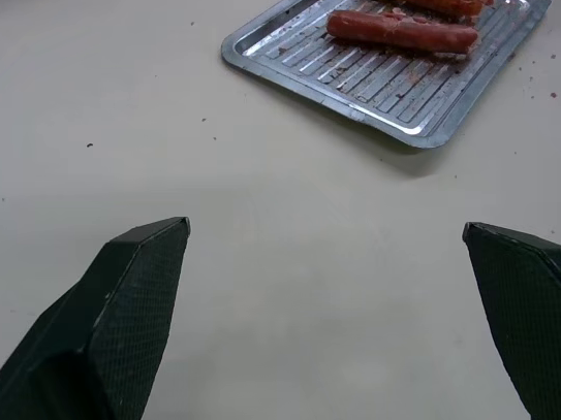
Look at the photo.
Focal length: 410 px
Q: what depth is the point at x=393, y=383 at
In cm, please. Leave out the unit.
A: 13.0
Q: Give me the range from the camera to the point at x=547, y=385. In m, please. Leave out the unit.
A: 0.067
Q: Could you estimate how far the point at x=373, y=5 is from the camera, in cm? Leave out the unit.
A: 28.3
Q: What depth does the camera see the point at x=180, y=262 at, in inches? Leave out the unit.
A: 3.8
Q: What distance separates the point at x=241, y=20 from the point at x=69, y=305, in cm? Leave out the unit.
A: 23.8
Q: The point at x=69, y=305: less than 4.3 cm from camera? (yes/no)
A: No.
